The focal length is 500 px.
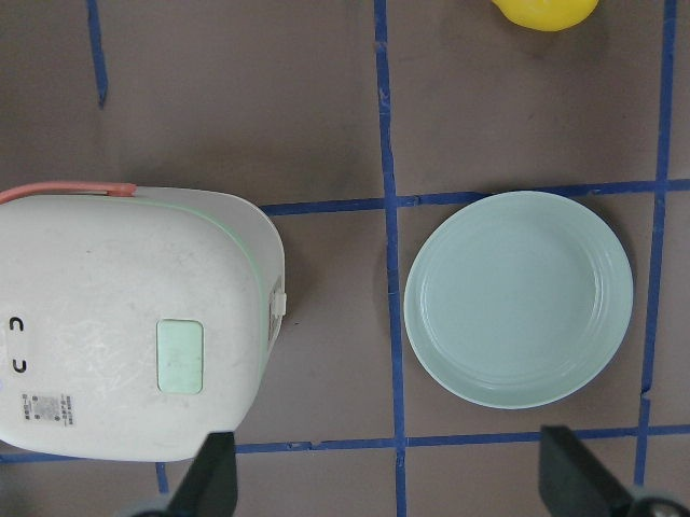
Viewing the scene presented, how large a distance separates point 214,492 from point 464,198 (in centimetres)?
36.8

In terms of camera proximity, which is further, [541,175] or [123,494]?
[123,494]

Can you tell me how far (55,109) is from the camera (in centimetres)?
43.9

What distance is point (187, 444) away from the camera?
30.2 cm

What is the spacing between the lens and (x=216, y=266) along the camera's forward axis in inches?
11.02

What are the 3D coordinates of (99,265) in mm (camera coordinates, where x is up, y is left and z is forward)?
(-6, 139, 275)

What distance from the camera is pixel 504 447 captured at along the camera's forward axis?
49.6 centimetres

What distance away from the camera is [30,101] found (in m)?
0.438

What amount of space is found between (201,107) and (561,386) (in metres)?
0.414

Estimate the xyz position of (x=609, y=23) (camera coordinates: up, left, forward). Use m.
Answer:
(0.193, -0.215, 0.412)

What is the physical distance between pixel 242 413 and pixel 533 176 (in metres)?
0.313

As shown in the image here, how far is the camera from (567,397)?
0.483 m

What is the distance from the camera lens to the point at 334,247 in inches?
18.04

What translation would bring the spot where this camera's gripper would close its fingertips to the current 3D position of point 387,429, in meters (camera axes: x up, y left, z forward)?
(-0.113, -0.025, 0.336)

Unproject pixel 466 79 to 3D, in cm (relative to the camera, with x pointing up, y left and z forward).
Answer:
(15.0, -9.8, 42.5)

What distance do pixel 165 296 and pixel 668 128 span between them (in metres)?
0.428

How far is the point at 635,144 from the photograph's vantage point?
43.2 cm

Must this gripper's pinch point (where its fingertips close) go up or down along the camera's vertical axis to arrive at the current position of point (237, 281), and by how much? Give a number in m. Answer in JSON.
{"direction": "up", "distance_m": 0.045}

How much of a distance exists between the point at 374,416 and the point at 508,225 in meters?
0.225

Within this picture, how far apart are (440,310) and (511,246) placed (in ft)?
0.282

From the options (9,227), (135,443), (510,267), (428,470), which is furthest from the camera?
(428,470)

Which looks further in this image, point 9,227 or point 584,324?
point 584,324

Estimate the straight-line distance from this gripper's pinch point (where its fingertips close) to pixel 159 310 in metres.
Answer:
0.172

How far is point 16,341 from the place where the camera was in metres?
0.285

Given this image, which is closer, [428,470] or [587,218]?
[587,218]

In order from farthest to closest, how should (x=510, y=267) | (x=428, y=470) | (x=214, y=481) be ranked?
(x=428, y=470), (x=510, y=267), (x=214, y=481)

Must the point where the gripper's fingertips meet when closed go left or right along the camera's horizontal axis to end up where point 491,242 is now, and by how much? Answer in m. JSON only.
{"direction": "right", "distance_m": 0.114}
